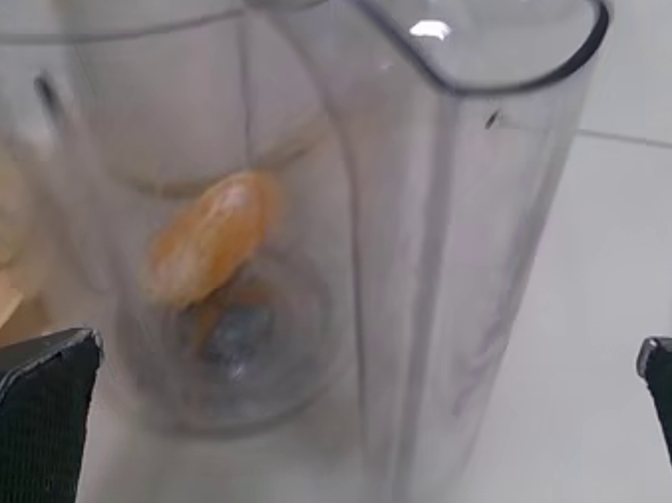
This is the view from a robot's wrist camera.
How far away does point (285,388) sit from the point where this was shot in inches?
10.3
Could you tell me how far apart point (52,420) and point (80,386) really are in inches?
0.4
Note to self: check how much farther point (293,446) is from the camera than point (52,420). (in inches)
6.7
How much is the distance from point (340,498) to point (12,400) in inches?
7.2
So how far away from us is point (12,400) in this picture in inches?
2.8
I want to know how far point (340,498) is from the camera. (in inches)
9.4
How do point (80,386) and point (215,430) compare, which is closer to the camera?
point (80,386)
